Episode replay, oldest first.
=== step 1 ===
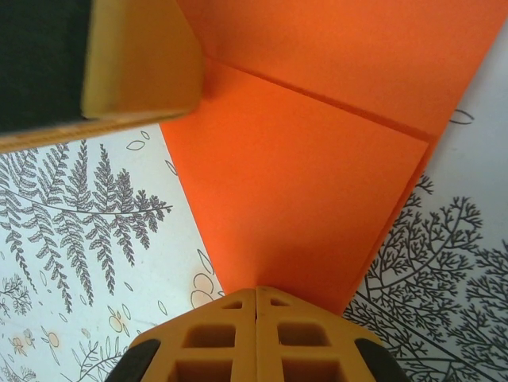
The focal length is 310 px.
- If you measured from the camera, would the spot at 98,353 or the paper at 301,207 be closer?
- Between the paper at 301,207 and the spot at 98,353, the nearer to the camera turns out to be the paper at 301,207.
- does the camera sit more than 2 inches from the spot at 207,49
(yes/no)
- yes
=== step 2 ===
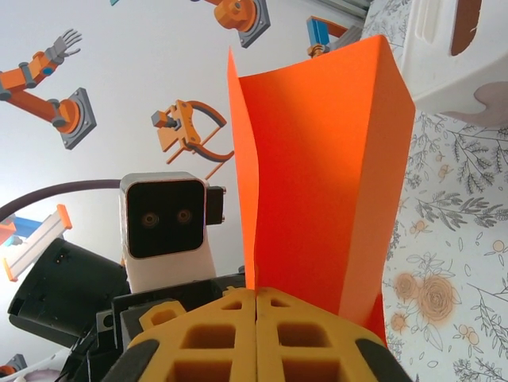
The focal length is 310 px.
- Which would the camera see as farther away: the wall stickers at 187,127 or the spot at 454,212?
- In this photo, of the wall stickers at 187,127 and the spot at 454,212, the more distant one is the wall stickers at 187,127.
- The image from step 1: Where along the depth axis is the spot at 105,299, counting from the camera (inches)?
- The camera is separated from the spot at 105,299 by 5.3 inches.
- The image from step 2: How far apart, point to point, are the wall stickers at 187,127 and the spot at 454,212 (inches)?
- The distance from the wall stickers at 187,127 to the spot at 454,212 is 20.4 inches.
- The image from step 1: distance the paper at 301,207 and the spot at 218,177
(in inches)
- The spot at 218,177 lies at a distance from the paper at 301,207 of about 1.1 inches.
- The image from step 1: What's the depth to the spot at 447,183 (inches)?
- The distance from the camera to the spot at 447,183 comes out to 2.7 inches.
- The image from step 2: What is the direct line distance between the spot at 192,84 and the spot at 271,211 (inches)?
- Measured in 3D, the distance from the spot at 192,84 to the spot at 271,211 is 23.7 inches.
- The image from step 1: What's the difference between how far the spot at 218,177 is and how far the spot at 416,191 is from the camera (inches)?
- The distance from the camera to the spot at 218,177 exceeds that to the spot at 416,191 by 0.9 inches.
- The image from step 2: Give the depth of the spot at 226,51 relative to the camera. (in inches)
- The image puts the spot at 226,51 at a depth of 25.9 inches.
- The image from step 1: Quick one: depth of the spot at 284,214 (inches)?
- The spot at 284,214 sits 3.4 inches from the camera.
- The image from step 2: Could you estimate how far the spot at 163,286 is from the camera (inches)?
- Seen from the camera, the spot at 163,286 lies at a depth of 6.6 inches.
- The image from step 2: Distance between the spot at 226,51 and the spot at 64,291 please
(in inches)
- Going straight from the spot at 226,51 to the spot at 64,291 covers 23.0 inches.
